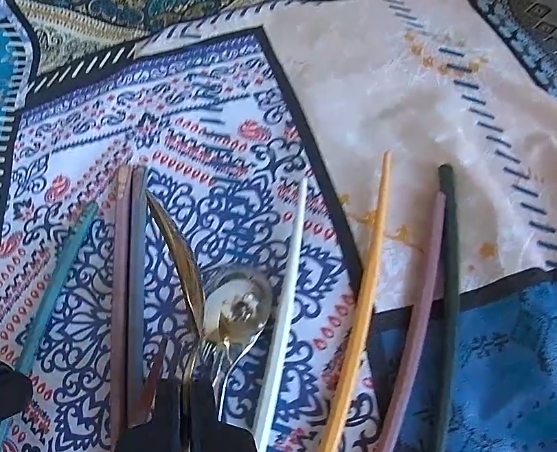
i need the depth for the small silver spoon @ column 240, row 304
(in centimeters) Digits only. 16.4
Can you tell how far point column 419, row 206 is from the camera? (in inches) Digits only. 7.2
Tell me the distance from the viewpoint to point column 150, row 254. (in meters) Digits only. 0.182
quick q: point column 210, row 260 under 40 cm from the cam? yes
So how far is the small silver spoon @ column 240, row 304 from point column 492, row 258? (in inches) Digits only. 4.3
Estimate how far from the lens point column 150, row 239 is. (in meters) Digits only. 0.186
